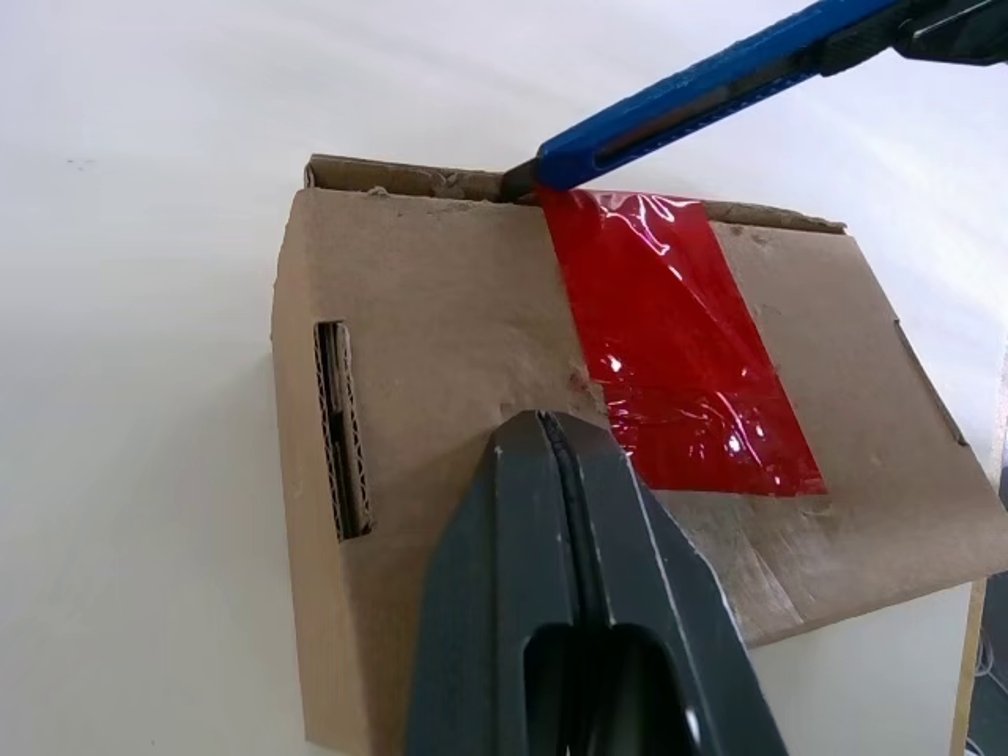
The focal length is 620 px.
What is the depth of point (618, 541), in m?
0.063
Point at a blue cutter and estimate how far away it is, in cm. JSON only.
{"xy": [835, 35], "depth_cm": 9.8}
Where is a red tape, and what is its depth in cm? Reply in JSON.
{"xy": [701, 416], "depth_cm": 11.6}
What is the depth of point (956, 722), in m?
0.183
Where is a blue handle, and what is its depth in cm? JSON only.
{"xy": [578, 153], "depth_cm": 11.8}
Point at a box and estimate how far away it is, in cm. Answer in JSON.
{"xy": [426, 326], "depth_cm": 10.3}
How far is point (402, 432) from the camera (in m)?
0.094
